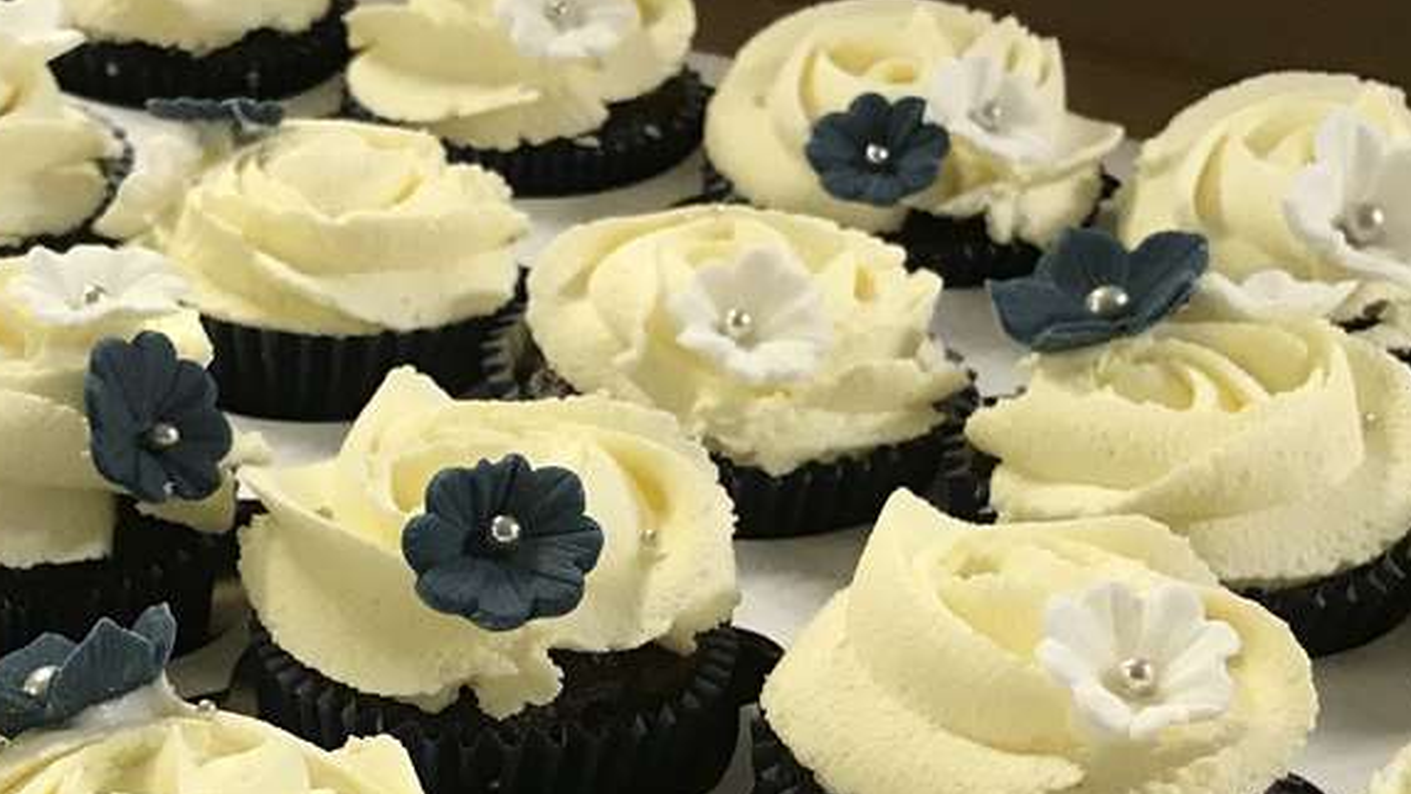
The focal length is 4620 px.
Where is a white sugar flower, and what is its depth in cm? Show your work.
Pixel: (1138, 659)
Endpoints: (1049, 634), (1229, 684)
Size in the image = √((1229 − 1049)² + (684 − 634)²) = 187 px
Real size ≈ 2.1 cm
Distance from the camera = focal length × real size ÷ size in the image = 4620 × 2.1 ÷ 187 = 51.9 cm
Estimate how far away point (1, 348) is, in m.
0.58
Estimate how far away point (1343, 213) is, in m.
0.64
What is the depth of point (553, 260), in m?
0.64
